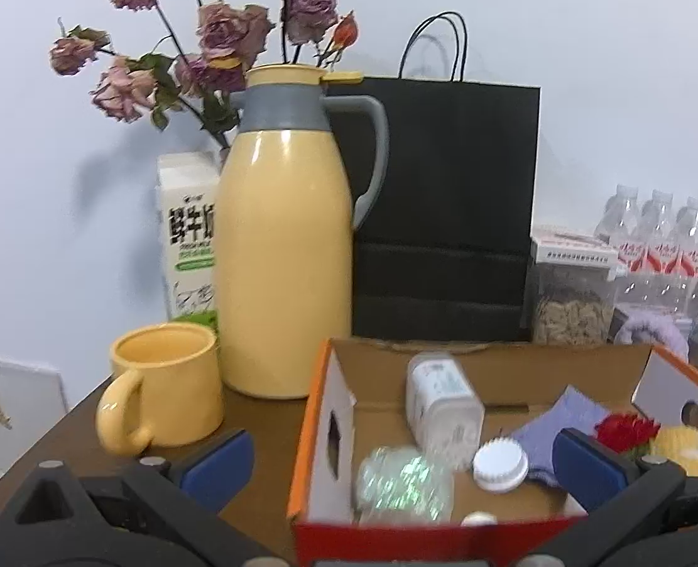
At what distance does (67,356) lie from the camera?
78.8 cm

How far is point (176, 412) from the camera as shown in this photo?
349 mm

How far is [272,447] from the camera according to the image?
364 millimetres

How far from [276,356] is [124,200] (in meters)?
0.449

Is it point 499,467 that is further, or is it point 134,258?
point 134,258

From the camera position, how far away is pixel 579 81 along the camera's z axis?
1.837ft

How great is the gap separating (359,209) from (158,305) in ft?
1.487

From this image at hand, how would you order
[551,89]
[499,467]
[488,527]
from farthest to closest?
[551,89]
[499,467]
[488,527]

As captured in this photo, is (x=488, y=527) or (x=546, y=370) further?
(x=546, y=370)

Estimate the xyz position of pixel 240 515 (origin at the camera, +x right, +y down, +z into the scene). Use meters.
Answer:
(-0.076, 0.153, 0.283)

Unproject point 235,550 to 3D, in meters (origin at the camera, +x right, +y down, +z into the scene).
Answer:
(-0.019, 0.041, 0.063)

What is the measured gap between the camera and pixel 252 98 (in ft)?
1.334

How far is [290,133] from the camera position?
1.329ft

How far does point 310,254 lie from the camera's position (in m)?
0.419

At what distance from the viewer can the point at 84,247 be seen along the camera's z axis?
28.54 inches

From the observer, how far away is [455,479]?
1.040 ft

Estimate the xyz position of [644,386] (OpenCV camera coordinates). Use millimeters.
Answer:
(295, 101, 394)

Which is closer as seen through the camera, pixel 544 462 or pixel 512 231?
pixel 544 462

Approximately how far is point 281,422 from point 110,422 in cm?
15.6

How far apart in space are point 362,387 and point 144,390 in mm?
191

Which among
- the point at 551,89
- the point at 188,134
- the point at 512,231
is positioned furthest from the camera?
the point at 188,134

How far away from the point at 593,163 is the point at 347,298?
41.1 cm

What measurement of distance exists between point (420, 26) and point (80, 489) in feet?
2.071
